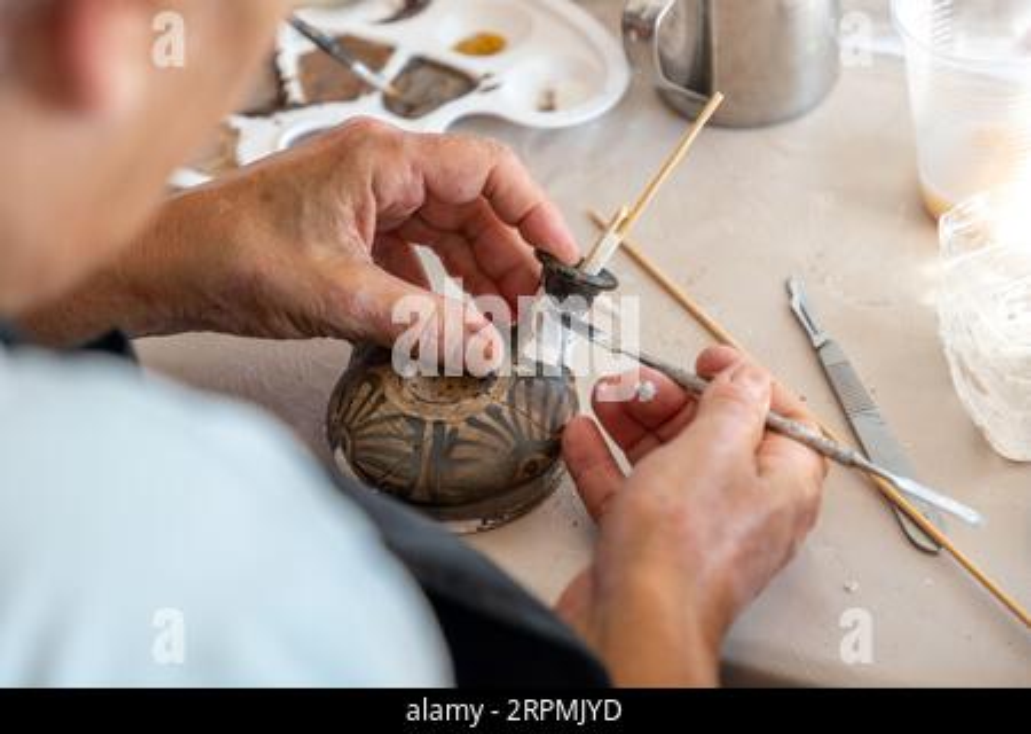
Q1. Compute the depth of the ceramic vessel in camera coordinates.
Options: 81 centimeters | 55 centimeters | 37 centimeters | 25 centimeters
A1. 81 centimeters

